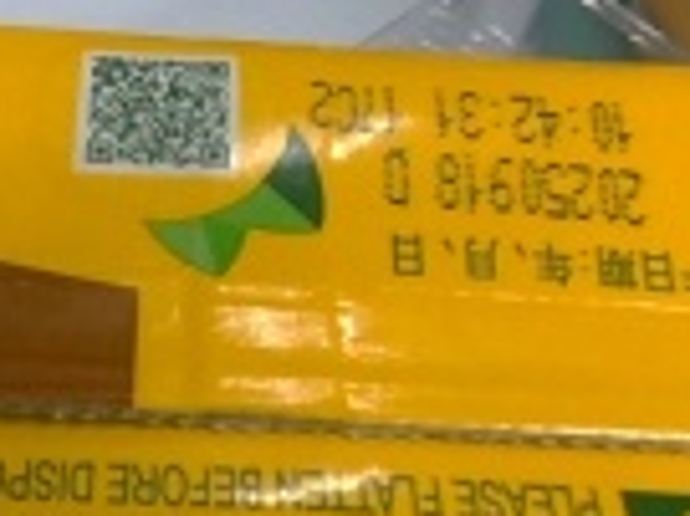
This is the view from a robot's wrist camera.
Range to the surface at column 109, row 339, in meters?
0.069 m, roughly.

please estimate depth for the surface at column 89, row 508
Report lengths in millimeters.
Its depth is about 64 mm.

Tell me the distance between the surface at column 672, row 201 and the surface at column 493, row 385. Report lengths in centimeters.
Looks like 2.0 cm.

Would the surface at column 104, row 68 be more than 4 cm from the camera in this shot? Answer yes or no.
yes

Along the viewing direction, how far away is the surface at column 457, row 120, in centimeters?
8.3 cm.

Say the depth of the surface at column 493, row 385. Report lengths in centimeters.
About 7.4 cm from the camera.

